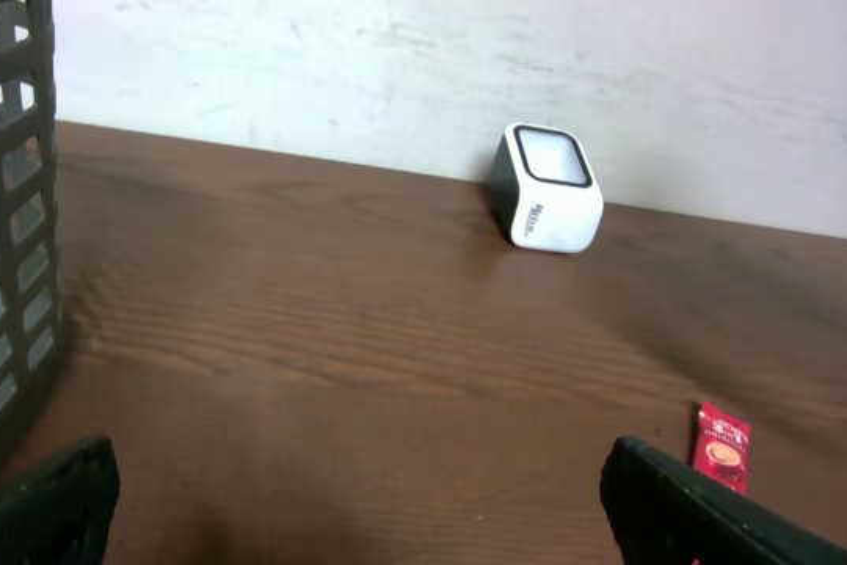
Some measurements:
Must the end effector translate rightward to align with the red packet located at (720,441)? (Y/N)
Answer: Y
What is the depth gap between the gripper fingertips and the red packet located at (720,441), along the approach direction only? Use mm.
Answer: 181 millimeters
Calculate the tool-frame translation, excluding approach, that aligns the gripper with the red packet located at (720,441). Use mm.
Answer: right 239 millimeters, then down 166 millimeters
